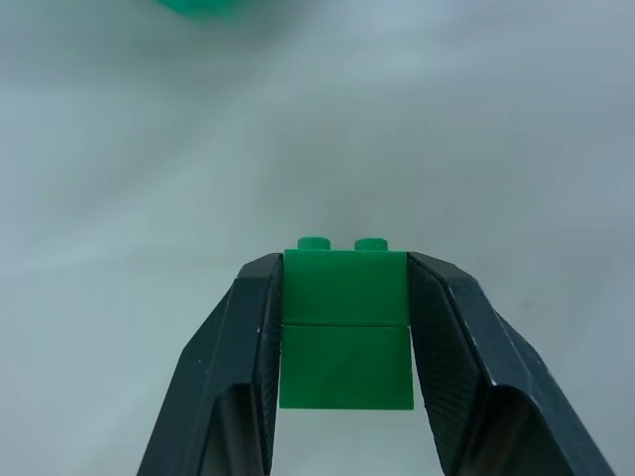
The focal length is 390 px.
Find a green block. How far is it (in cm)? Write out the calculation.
Location: (331, 288)
Endpoints: (345, 326), (346, 250)
Span in pixels = sqrt((346 - 345)**2 + (326 - 250)**2) = 76 px
Physical span ~ 1.7 cm
Distance from the camera = focal length * physical span / span in pixels = 390 * 1.7 / 76 = 8.7 cm
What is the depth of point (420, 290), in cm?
8.3
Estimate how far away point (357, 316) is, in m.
0.090
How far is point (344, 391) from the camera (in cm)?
8.8
